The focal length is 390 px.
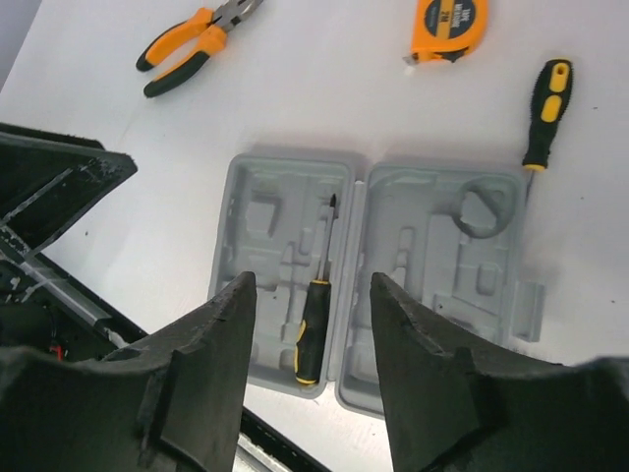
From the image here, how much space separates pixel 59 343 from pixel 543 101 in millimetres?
516

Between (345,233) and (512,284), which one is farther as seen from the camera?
(345,233)

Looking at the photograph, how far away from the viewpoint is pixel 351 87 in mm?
352

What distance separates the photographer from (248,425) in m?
0.351

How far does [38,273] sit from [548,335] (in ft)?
1.691

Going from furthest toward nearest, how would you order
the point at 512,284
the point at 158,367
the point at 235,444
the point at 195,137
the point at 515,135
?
the point at 195,137, the point at 515,135, the point at 512,284, the point at 235,444, the point at 158,367

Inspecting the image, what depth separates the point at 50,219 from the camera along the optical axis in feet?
0.699

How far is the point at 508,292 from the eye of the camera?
27.9 centimetres

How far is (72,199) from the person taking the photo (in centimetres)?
21.9

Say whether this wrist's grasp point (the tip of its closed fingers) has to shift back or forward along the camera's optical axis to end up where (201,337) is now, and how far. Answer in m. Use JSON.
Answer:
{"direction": "back", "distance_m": 0.065}

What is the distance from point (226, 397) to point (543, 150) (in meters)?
0.290

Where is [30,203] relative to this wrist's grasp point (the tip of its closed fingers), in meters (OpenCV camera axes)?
(-0.151, -0.034, 0.054)

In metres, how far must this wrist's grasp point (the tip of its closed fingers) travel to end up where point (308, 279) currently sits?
0.184

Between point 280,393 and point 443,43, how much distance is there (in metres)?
0.330

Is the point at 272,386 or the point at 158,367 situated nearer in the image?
the point at 158,367

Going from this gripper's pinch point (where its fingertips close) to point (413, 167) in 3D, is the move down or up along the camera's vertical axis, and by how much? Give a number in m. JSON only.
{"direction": "up", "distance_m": 0.072}

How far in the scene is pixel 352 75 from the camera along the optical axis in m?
0.352

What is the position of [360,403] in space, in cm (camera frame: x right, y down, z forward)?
(3.4, 13.3, 30.3)

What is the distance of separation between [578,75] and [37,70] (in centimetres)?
59.1

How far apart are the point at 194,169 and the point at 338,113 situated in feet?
0.520

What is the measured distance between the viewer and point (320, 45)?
365 millimetres

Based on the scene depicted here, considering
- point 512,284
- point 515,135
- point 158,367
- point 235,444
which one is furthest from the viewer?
point 515,135

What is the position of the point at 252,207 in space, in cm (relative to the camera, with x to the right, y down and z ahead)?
(-6.0, -2.5, 34.9)

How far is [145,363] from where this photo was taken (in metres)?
0.066

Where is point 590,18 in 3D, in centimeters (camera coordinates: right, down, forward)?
(21.3, -17.0, 29.8)

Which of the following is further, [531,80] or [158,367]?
[531,80]

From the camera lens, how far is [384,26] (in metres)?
0.348
